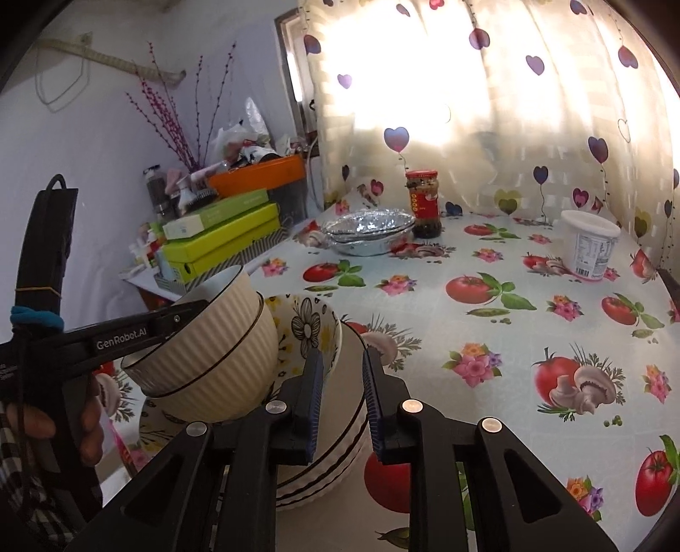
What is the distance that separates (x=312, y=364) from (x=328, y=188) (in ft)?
1.980

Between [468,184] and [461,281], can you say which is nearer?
[461,281]

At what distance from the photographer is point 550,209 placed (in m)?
0.464

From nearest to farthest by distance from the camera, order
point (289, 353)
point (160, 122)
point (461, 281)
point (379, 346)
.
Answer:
point (289, 353) < point (379, 346) < point (461, 281) < point (160, 122)

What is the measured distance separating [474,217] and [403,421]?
635mm

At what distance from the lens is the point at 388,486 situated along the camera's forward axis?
144mm

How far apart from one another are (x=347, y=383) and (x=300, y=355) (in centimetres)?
7.7

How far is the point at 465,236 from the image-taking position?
0.488 m

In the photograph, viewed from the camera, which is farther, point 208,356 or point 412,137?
point 412,137

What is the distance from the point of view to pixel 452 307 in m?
0.304

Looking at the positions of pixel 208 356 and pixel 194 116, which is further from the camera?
pixel 194 116

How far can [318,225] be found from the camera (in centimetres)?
59.2

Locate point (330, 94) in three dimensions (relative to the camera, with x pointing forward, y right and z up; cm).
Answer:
(50.9, -2.3, 47.1)

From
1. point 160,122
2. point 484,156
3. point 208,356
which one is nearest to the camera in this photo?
point 208,356

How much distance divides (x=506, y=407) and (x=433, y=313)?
152 mm

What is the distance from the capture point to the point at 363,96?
21.66 inches

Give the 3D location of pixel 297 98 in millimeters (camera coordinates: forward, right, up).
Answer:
(652, -131, 595)

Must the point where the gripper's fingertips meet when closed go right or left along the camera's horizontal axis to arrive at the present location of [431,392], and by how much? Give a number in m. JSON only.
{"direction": "right", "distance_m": 0.080}

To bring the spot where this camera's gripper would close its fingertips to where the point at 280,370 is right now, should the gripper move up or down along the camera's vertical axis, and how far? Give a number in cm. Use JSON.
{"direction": "down", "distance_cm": 3.2}

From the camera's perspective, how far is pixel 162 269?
561 mm

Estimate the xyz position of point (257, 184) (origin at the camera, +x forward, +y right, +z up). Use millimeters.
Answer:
(643, -220, 281)

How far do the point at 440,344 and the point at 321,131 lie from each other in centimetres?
54.1

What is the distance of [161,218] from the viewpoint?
851 millimetres

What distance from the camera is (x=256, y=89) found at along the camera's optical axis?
2.160 feet

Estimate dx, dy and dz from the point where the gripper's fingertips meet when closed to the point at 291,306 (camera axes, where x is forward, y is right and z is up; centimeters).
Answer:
(9.2, -4.2, 2.1)

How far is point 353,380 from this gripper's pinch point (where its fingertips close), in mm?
26

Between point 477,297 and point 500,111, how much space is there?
46.7 cm
